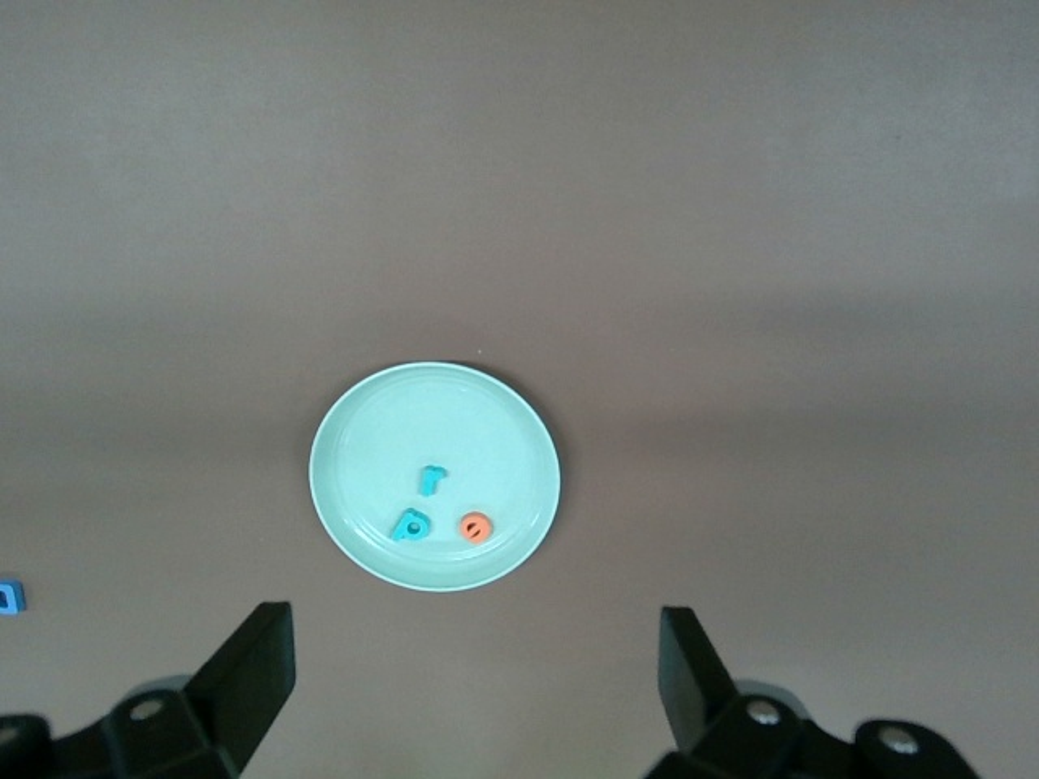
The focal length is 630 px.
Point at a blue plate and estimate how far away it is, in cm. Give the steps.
Pixel: (434, 463)
Opposite edges: (310, 477), (559, 477)
Span in the image = 559 - 310 = 249 px
Real span: about 19.6 cm
Depth = focal length * real span / span in the image = 630 * 19.6 / 249 = 49.6 cm
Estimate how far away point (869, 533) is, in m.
0.522
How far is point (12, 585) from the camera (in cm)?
55.8
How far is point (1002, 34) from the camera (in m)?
0.417
